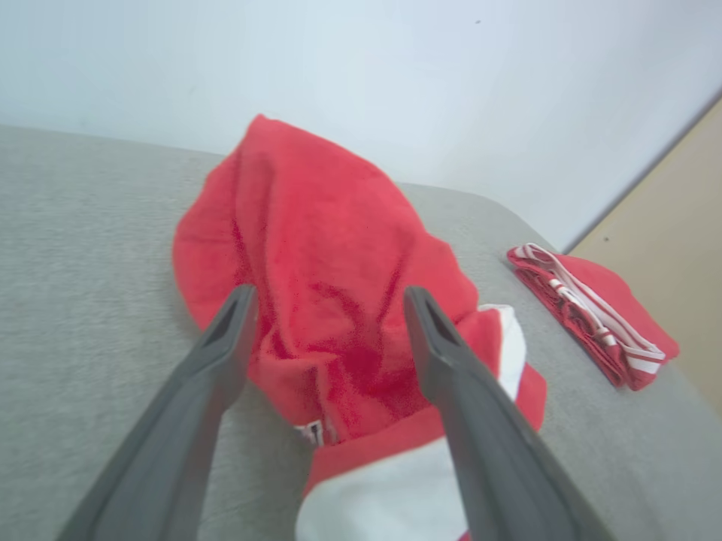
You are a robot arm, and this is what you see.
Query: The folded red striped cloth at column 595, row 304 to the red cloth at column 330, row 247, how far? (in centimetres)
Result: 32.4 centimeters.
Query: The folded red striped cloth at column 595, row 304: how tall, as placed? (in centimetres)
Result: 4.9 centimeters.
